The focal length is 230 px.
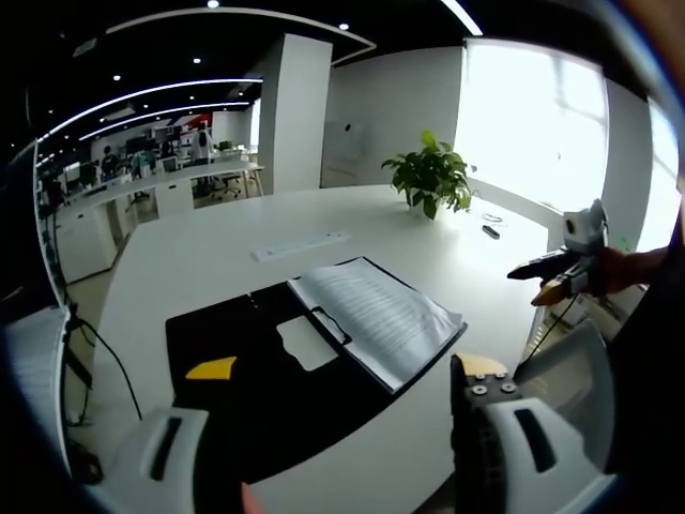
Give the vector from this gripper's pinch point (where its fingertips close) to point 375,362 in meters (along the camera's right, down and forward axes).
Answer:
(0.040, 0.094, 0.186)

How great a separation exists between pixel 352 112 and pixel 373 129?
1.790 ft

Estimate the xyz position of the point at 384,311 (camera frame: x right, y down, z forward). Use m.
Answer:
(0.071, 0.097, 0.397)

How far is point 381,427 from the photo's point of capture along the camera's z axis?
0.718 ft

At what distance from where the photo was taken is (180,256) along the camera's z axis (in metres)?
0.52

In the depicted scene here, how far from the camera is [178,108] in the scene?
4253mm

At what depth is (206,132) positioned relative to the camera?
3256mm

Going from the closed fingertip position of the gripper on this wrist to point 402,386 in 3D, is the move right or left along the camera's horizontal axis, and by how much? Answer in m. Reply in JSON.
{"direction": "right", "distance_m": 0.078}

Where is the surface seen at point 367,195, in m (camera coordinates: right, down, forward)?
(0.124, -0.344, 1.218)

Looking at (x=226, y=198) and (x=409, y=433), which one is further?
(x=226, y=198)

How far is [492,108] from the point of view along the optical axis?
1.63 meters

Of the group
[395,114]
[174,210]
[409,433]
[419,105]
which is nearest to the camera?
[409,433]

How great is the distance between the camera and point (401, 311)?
40.1 centimetres

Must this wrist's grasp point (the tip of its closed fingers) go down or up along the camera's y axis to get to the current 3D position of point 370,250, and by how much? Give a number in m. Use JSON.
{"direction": "up", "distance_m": 0.079}

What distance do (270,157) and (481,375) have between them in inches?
119.90

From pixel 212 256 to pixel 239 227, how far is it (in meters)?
0.20

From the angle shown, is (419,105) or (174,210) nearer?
(174,210)

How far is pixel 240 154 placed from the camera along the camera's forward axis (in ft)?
12.22

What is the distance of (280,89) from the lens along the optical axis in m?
2.11

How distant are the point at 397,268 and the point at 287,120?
2.67 meters

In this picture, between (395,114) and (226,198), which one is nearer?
(395,114)

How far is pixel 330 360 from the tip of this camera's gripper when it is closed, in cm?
21.5

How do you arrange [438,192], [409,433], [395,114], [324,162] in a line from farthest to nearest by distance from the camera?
[324,162]
[395,114]
[438,192]
[409,433]

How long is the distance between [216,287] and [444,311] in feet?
1.56

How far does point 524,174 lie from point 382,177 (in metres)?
1.94

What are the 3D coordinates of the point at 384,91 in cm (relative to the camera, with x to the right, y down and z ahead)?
(56.0, -235.6, 254.3)

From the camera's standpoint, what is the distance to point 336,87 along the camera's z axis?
313.5cm
